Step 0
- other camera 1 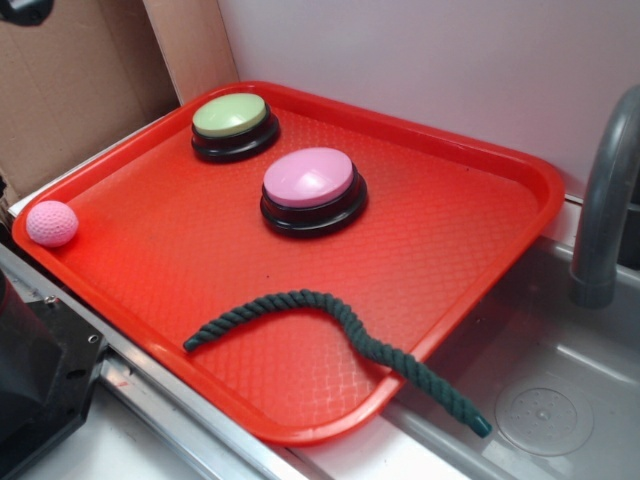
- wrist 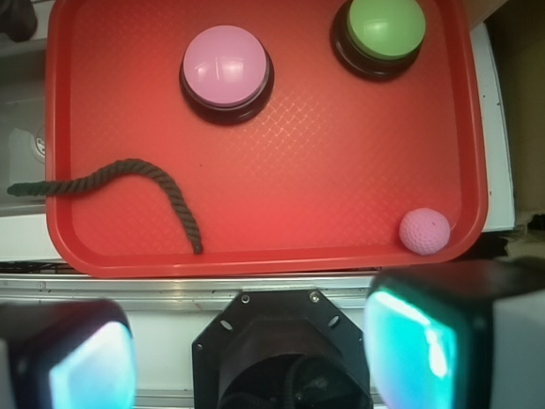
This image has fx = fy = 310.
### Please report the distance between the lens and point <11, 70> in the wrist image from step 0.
278 mm

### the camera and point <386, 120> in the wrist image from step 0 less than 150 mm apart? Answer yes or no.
no

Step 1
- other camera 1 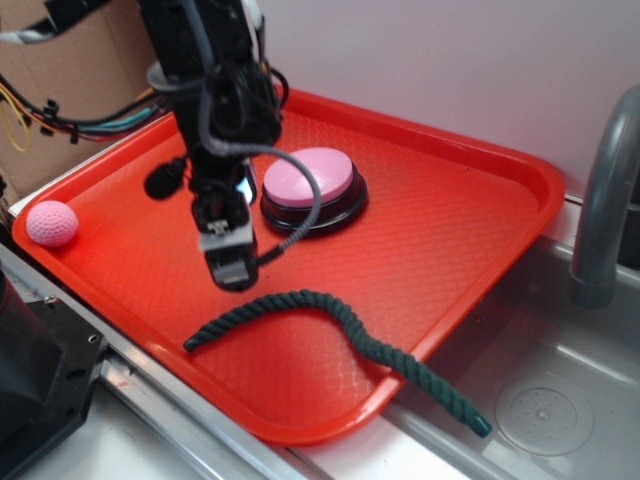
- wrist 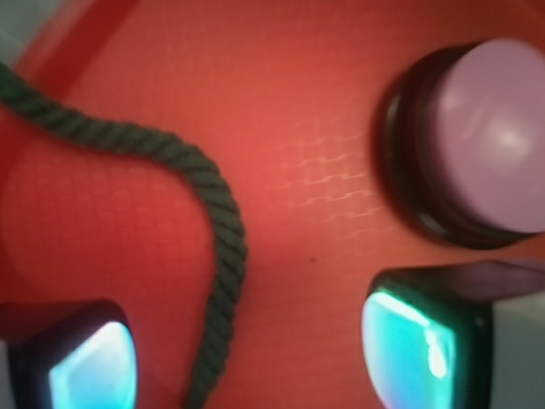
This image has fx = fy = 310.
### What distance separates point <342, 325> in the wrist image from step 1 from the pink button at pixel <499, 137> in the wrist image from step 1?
92 mm

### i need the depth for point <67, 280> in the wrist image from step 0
268 mm

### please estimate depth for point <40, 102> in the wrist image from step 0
279 mm

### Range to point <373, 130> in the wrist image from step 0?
298 mm

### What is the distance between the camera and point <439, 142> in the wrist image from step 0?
302 mm

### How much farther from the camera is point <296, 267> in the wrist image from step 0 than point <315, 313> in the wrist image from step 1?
147 mm

